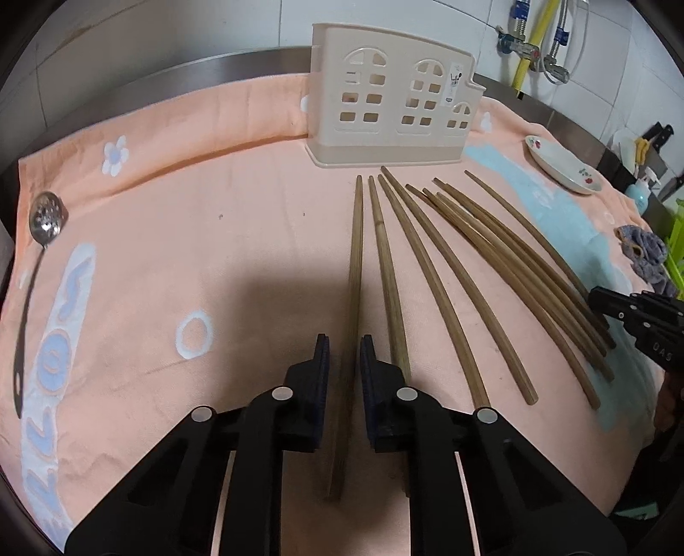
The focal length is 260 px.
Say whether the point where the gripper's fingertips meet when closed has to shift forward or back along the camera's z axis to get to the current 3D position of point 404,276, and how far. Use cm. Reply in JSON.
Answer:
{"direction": "forward", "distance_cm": 3.5}

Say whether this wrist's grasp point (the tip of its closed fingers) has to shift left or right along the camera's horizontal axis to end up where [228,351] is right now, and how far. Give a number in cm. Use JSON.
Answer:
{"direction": "left", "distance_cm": 6.0}

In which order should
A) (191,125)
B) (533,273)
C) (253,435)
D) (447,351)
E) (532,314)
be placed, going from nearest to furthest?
(253,435)
(447,351)
(532,314)
(533,273)
(191,125)

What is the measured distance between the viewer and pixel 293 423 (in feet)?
0.222

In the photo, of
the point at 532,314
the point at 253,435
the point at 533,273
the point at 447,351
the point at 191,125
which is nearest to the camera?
the point at 253,435

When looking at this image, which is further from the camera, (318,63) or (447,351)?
(318,63)

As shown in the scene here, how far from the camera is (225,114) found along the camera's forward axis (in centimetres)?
21.9

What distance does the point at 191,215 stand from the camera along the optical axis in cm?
18.4

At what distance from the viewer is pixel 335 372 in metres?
0.123

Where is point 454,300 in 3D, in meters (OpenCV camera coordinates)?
(0.070, 0.016, 0.158)

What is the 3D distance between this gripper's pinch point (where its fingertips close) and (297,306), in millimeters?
34

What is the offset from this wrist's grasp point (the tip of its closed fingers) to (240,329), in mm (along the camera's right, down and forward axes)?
(-56, -6, 1)

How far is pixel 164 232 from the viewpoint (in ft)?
0.561

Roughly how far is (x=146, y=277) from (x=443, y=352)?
0.641 feet

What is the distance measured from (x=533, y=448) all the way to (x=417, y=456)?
0.115 feet

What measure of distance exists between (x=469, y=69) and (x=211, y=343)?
1.052 feet

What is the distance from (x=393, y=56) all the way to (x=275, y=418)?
9.92 inches

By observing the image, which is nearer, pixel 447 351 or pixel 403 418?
pixel 403 418

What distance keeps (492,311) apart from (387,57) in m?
0.215

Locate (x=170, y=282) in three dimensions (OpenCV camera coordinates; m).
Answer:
(-0.113, 0.004, 0.145)

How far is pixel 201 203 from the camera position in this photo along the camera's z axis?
7.63 inches

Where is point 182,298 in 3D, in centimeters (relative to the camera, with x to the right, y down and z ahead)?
(-9.9, 1.4, 13.9)

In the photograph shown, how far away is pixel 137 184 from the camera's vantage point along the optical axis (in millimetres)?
210

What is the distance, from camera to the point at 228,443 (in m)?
0.061

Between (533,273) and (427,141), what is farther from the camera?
(427,141)

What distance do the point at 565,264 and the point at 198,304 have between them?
1.012ft

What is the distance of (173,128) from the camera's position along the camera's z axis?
0.204 m
